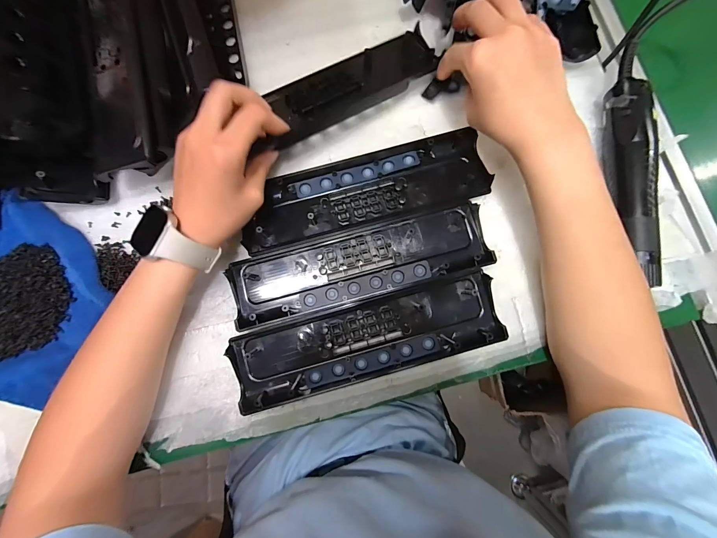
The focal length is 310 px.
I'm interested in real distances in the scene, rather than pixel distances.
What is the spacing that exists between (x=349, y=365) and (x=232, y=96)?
9.70 inches

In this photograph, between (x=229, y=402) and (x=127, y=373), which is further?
(x=229, y=402)

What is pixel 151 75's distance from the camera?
27.3 centimetres

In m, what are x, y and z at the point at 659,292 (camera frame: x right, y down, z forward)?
(0.298, 0.023, 0.305)

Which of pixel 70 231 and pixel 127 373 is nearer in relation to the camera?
pixel 127 373

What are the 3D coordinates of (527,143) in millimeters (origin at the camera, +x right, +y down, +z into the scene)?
(129, -95, 236)

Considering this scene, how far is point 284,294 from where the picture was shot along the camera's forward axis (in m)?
0.30

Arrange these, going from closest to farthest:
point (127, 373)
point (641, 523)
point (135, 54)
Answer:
point (641, 523), point (127, 373), point (135, 54)

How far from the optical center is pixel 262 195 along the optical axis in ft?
0.89

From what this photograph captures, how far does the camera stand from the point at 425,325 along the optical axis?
29.5 centimetres

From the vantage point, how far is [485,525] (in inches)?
8.04

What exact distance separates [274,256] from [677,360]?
46.3cm

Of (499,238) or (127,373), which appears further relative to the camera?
(499,238)

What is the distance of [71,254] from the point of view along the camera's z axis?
30.7 cm

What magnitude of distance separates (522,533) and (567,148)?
10.33 inches

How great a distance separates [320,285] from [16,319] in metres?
0.28

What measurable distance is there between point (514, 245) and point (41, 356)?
18.52 inches

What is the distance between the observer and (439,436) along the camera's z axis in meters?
0.42

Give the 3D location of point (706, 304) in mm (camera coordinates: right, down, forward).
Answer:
(342, 35, 304)

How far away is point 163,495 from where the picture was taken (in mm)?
997

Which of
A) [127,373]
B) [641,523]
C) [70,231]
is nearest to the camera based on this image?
[641,523]

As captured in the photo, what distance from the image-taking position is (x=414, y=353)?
0.29m

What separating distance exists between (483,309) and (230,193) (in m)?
0.25
